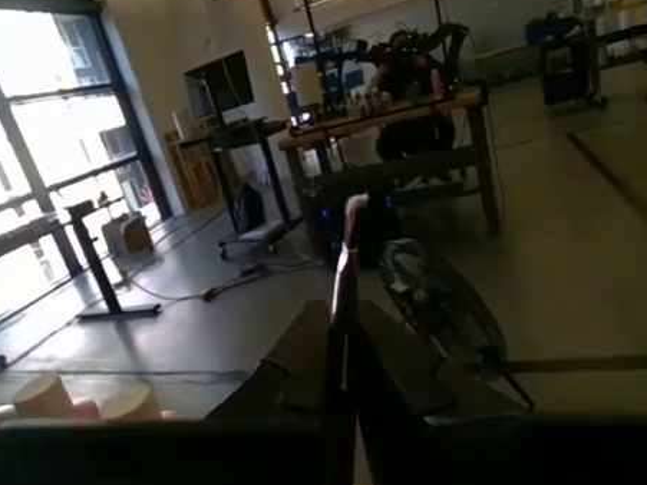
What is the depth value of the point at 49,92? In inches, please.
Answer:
163.9 inches
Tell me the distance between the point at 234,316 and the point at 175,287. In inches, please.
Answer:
33.5 inches
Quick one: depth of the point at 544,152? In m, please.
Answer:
4.348 metres
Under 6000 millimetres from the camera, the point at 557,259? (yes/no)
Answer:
yes
